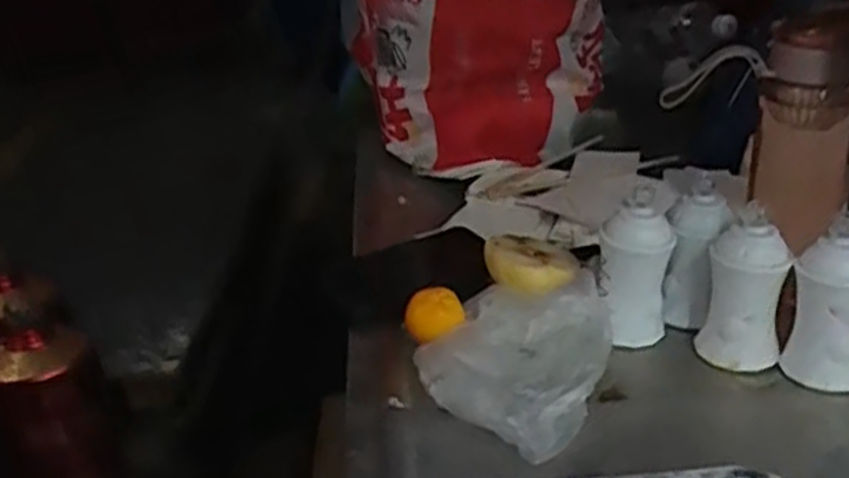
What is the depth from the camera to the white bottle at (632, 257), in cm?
66.4
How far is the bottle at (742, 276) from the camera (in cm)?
64.8
